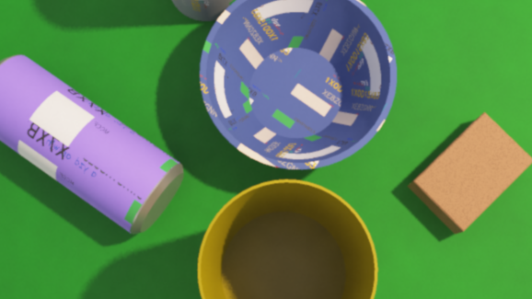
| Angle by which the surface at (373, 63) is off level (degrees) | 65 |
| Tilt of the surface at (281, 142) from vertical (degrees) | 29 |
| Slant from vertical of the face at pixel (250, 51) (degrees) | 29 |
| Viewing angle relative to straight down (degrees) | 10 |
